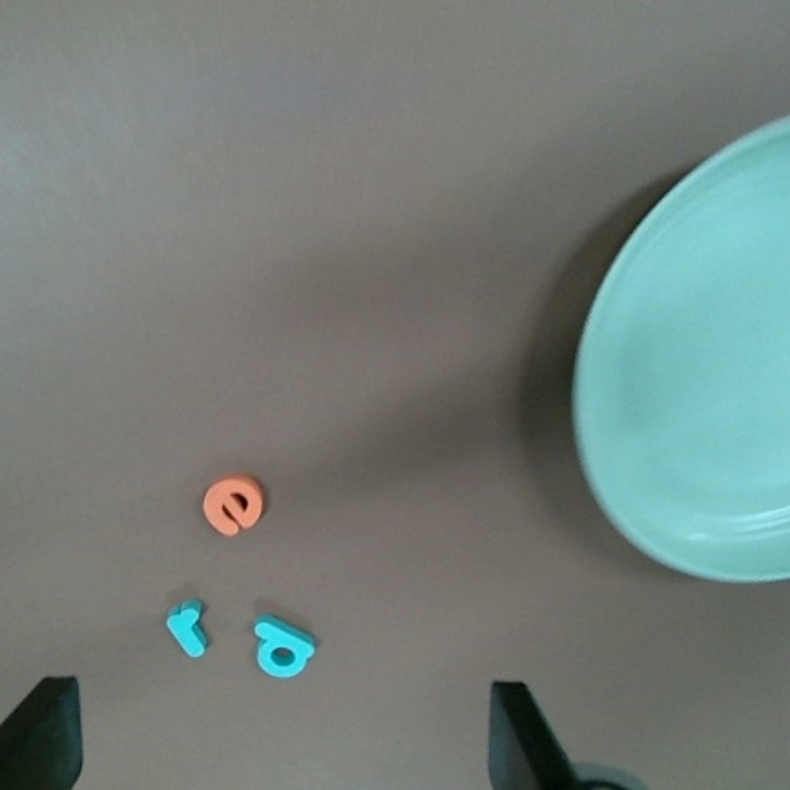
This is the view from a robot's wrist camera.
To center the gripper on the green plate at (774, 345), go left or right? Answer: Right.
